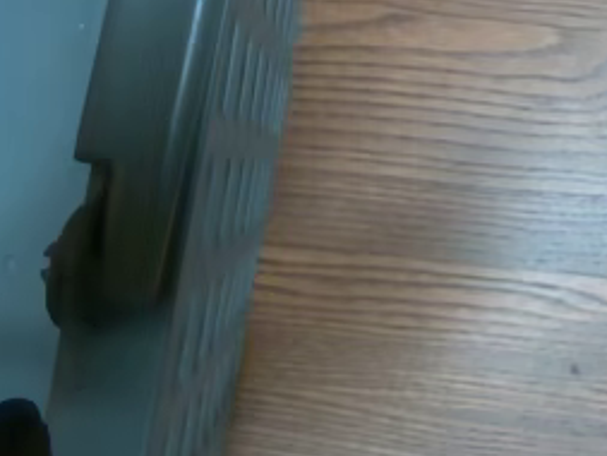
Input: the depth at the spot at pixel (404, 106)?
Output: 0.389 m.
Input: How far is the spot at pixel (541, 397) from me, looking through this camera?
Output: 0.384 m.
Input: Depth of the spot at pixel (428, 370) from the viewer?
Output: 0.393 m.
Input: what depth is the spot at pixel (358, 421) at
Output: 0.400 m.
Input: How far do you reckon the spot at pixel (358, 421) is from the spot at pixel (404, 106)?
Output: 0.159 m.
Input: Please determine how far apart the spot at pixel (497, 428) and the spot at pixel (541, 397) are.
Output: 0.027 m.
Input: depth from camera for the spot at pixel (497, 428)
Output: 0.388 m.
